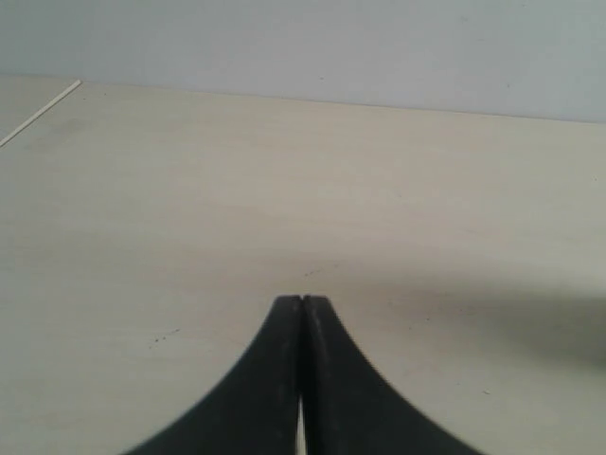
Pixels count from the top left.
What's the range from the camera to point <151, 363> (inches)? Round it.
~12 inches
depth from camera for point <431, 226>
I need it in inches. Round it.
~17 inches
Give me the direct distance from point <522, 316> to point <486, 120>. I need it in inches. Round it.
~14 inches
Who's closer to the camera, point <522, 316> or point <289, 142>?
Point <522, 316>
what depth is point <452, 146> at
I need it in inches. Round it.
~23 inches
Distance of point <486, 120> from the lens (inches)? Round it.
~25 inches
